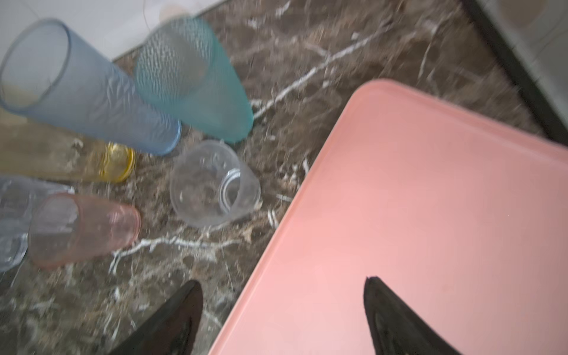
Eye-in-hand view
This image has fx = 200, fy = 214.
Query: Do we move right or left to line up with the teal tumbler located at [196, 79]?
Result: left
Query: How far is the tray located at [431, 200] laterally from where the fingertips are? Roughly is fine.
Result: right by 155 mm
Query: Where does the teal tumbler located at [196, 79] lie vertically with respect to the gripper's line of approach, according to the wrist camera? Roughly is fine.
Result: up by 80 mm
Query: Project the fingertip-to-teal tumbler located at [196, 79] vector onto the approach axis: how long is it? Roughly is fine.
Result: about 117 mm
